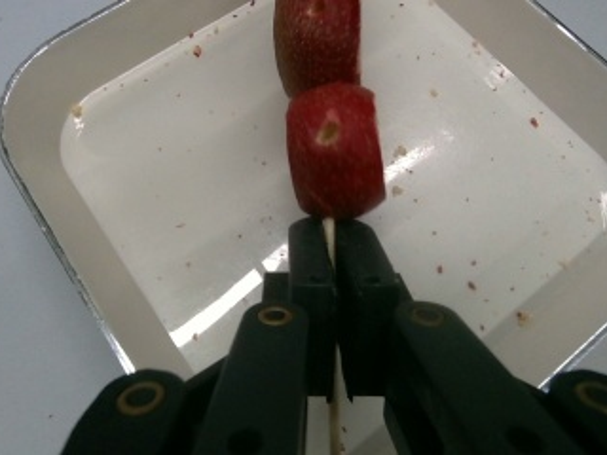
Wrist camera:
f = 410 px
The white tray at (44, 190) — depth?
It's about 10.7 centimetres away.

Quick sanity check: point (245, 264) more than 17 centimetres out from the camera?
No.

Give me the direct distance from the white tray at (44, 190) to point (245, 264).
Approximately 5.8 centimetres.

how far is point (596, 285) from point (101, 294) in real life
About 12.8 centimetres.

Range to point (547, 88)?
13.2 centimetres or so.

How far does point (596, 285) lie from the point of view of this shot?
Estimated at 11.2 centimetres.

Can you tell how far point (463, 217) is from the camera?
I'd say 12.1 centimetres.

